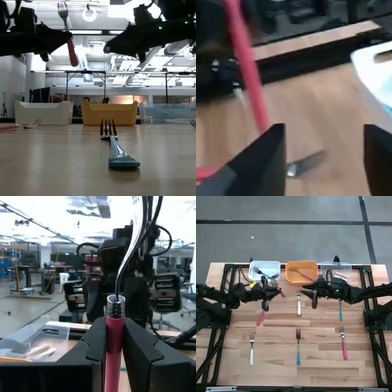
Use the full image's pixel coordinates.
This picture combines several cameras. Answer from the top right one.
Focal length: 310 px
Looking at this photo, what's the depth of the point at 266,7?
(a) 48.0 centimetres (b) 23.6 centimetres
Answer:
b
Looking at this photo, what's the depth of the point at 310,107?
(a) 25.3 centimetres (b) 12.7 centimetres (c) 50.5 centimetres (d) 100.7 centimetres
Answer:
c
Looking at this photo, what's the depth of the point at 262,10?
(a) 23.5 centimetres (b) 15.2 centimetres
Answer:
a
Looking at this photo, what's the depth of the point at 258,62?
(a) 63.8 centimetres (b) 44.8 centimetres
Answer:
a
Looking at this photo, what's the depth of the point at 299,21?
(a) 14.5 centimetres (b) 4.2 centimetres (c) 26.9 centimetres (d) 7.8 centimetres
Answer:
c
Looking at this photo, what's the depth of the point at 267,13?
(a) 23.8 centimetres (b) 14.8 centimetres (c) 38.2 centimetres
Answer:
a
